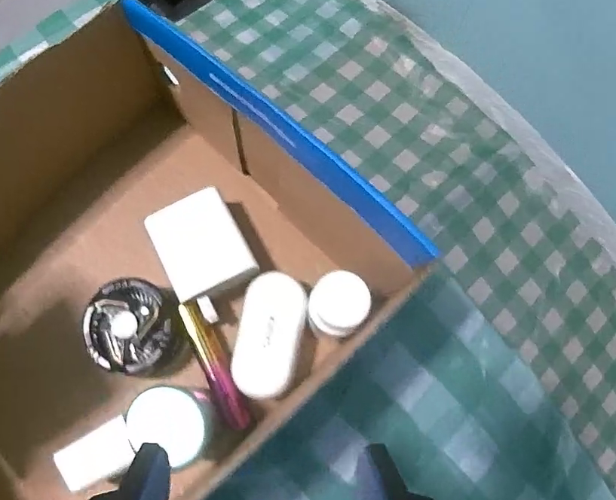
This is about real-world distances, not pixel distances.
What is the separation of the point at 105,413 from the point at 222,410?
0.260 ft

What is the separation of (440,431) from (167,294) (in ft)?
0.632

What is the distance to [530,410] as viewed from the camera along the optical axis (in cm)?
27.3

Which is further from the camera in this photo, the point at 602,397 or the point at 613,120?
the point at 602,397

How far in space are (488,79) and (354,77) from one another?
22.0cm

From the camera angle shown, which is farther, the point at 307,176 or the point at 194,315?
the point at 194,315

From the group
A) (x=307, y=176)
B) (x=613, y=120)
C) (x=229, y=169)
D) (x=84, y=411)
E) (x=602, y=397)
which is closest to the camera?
(x=307, y=176)

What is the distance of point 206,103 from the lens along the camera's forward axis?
256mm

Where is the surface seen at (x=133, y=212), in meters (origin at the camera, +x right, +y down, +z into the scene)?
(-0.115, -0.028, 0.296)

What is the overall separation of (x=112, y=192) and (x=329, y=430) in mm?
213

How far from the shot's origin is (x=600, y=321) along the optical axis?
25.10 inches

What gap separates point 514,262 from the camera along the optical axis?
65.4 centimetres

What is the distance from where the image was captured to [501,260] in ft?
2.139

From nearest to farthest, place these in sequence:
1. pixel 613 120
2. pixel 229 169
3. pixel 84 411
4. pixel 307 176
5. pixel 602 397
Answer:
pixel 307 176, pixel 84 411, pixel 229 169, pixel 613 120, pixel 602 397

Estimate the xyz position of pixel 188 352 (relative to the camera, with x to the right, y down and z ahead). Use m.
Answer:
(-0.072, 0.061, 0.270)

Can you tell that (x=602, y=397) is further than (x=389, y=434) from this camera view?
Yes

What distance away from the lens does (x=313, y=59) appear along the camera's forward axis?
2.473ft

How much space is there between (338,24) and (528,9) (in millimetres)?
350

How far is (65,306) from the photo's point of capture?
0.901 feet

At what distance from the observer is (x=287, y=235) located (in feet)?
0.977

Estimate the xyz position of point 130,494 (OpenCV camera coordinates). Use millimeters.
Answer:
(-35, 48, 79)

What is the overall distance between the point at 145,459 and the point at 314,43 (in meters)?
0.788

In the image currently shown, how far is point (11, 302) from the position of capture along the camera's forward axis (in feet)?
0.894
